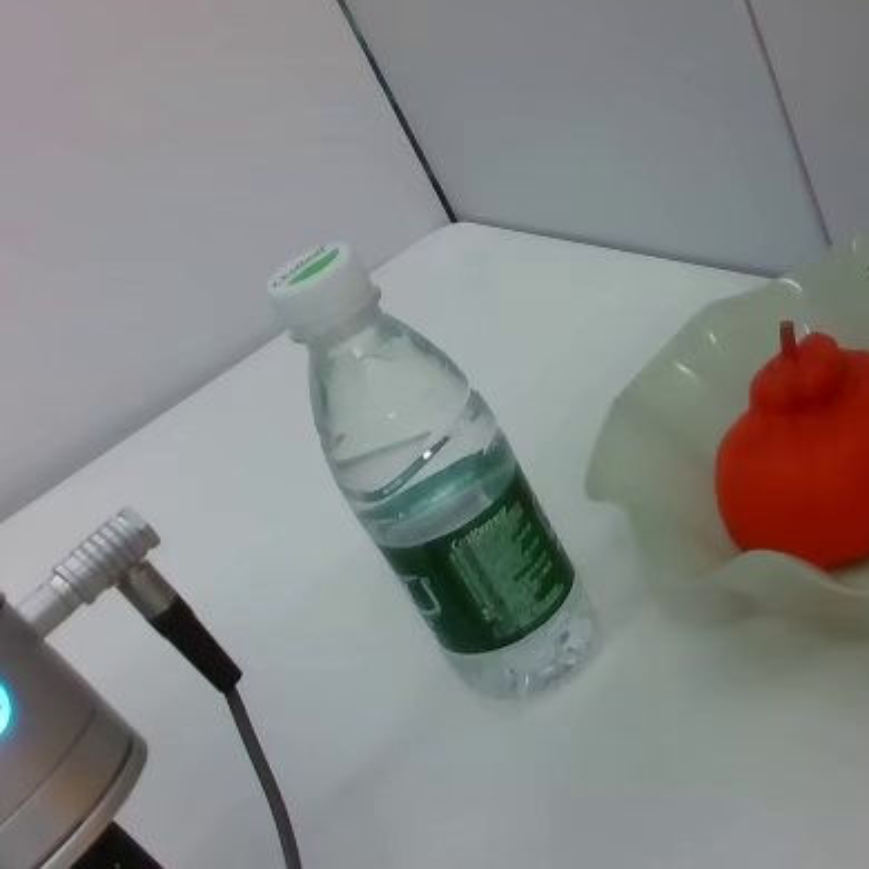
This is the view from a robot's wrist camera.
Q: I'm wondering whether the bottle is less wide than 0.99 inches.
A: nope
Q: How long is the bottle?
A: around 6.9 inches
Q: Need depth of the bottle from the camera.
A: around 17.8 inches
